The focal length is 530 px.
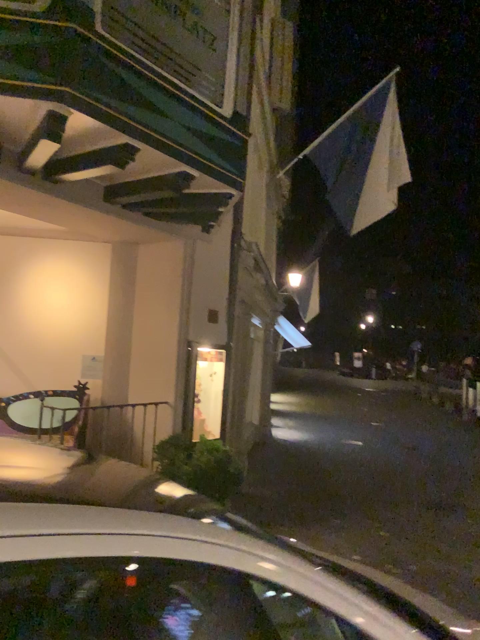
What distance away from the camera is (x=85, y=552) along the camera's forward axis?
882 mm

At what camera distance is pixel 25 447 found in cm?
139

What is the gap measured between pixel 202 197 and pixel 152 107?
99 centimetres

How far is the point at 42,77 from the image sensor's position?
2.94m

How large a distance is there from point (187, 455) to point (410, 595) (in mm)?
2775

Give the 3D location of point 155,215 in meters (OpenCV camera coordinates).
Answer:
(-0.73, -0.86, 4.64)

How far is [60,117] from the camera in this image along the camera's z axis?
3059 mm

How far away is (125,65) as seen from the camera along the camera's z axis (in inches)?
129

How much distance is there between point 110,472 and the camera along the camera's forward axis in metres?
1.17

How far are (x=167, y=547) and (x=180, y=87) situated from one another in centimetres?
340

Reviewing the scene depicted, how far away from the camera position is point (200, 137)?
3.89m

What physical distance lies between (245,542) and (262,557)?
5 centimetres

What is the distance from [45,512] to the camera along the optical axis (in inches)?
35.6

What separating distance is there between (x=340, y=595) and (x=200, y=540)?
32 cm

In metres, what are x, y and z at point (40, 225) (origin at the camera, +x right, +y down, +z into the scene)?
(-1.81, -0.80, 4.85)

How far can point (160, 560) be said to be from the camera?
0.94 meters

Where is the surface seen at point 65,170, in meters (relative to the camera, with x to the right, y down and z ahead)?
(-1.21, -0.99, 3.69)
